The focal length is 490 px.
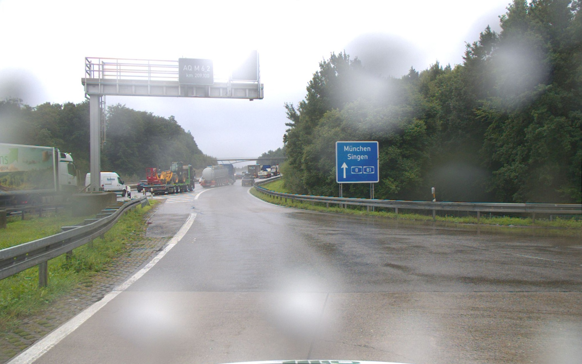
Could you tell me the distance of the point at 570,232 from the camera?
17.0 meters

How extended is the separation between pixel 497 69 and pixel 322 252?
31.1 meters

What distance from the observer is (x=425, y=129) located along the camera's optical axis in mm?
34105

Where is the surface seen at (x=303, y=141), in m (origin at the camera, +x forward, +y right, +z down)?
(43.98, 0.68, -3.21)

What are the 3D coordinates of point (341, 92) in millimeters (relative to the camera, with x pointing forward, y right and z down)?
(40520, 3817, -6857)

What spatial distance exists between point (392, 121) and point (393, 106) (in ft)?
4.28

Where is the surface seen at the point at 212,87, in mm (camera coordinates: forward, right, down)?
(25356, -4322, -4532)

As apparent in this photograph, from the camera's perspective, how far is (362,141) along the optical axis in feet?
107

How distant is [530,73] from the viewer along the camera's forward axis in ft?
100

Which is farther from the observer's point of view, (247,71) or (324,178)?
(324,178)

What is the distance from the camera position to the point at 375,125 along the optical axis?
31695 mm

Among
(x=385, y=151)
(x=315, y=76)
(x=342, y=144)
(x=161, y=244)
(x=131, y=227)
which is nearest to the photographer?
(x=161, y=244)

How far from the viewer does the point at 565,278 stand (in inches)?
305

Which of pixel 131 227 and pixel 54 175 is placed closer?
pixel 131 227

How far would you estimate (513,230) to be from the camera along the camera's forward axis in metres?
18.4

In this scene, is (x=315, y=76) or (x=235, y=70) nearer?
(x=235, y=70)

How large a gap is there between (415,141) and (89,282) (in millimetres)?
27718

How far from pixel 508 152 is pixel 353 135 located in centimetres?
1180

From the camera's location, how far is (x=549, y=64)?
30.4 meters

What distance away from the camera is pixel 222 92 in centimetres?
2552

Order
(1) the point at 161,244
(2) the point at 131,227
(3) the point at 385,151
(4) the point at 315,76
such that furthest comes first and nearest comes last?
1. (4) the point at 315,76
2. (3) the point at 385,151
3. (2) the point at 131,227
4. (1) the point at 161,244

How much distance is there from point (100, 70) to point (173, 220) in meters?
9.61

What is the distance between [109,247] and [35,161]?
2380cm
